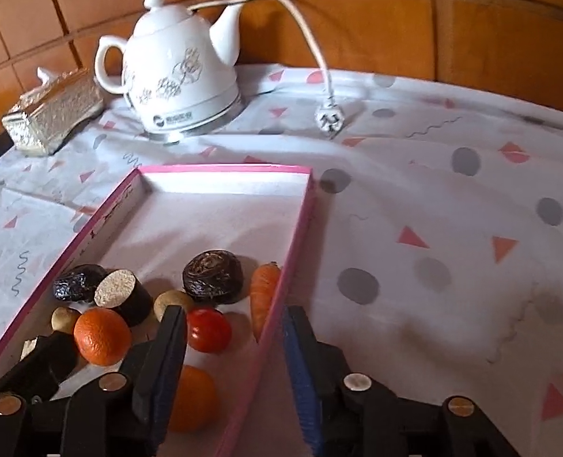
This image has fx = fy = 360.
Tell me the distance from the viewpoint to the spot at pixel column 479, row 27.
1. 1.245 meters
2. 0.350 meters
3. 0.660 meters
2. 0.350 meters
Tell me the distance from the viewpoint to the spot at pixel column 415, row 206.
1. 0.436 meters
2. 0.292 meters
2. 0.292 meters
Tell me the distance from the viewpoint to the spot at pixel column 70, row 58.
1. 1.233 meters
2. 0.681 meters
2. 0.681 meters
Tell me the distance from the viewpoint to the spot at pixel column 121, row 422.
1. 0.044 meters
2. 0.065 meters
2. 0.065 meters
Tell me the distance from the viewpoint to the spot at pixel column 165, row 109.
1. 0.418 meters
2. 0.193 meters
1. 0.418 meters
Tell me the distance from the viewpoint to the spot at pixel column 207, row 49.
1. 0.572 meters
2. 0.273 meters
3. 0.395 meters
3. 0.395 meters
